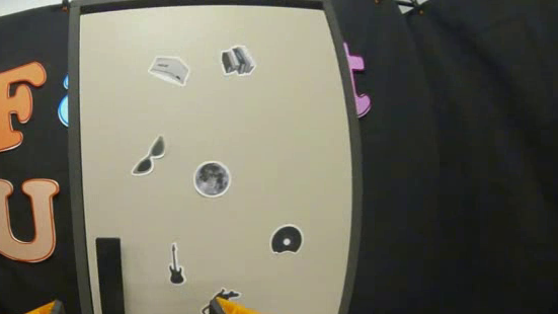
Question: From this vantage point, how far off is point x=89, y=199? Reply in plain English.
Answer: Estimated at 12.3 inches.

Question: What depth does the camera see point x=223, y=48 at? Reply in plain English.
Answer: 14.7 inches from the camera.

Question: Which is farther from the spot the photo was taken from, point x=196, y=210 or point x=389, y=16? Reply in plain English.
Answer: I'd go with point x=389, y=16.

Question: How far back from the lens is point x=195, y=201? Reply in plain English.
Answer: The depth is 13.9 inches.

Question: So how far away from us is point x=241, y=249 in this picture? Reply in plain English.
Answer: I'd estimate 14.5 inches.

